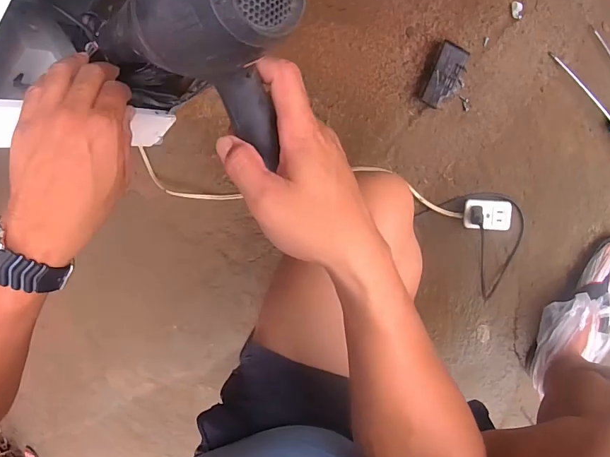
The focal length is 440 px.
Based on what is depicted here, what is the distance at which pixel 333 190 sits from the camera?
267 mm

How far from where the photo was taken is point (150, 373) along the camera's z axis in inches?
38.80

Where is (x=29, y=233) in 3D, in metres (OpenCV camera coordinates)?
(-0.171, 0.006, 0.235)

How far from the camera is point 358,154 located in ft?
2.271

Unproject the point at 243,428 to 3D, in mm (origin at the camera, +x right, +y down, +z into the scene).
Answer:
(-57, 237, 478)

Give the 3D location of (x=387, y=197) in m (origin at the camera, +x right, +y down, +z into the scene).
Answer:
(0.102, -0.035, 0.521)

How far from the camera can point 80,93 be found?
257 mm

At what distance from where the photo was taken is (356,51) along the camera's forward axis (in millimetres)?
662

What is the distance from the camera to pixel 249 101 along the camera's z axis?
270 mm

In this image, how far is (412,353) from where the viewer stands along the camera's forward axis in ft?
0.956

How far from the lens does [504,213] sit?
63.7 cm

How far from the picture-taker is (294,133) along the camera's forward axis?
0.876ft

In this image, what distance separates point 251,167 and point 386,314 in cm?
13.0
